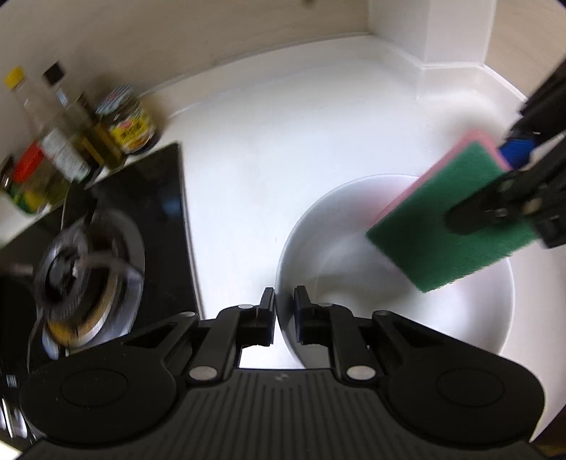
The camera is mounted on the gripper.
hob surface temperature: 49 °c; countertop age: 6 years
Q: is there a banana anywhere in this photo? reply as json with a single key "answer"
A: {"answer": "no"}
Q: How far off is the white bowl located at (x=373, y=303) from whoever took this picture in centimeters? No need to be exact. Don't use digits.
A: eighteen centimetres
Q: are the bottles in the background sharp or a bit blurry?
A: a bit blurry
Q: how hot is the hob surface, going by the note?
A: the hob surface is at 49 °c.
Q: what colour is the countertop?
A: white
